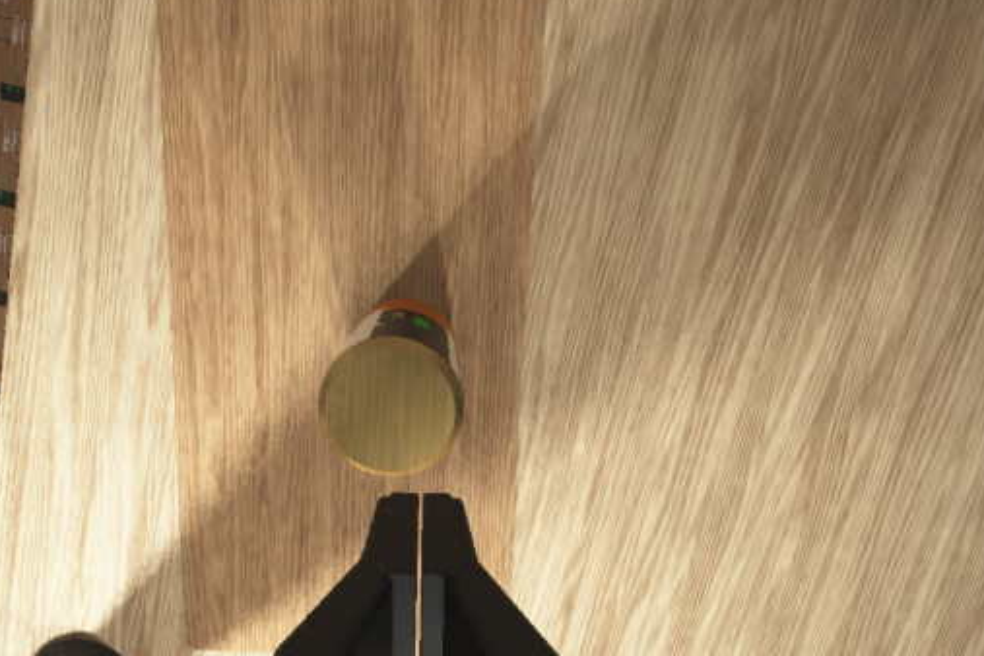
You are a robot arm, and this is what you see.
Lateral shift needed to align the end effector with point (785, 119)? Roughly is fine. 219 mm to the right
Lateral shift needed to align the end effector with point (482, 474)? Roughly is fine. 39 mm to the right
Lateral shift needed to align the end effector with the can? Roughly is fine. 12 mm to the left
